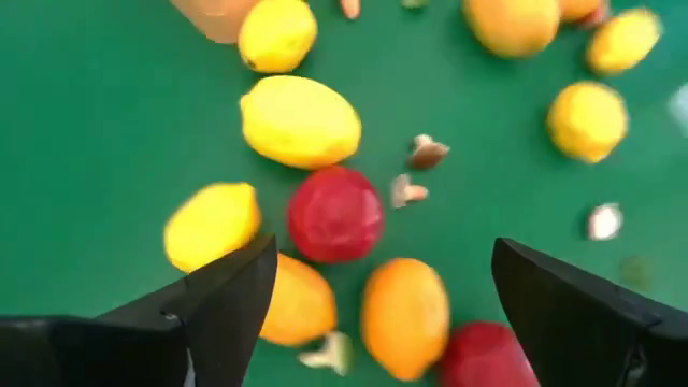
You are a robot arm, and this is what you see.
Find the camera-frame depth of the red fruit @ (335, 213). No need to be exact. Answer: 220 mm.
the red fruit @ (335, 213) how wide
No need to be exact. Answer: 61 mm.
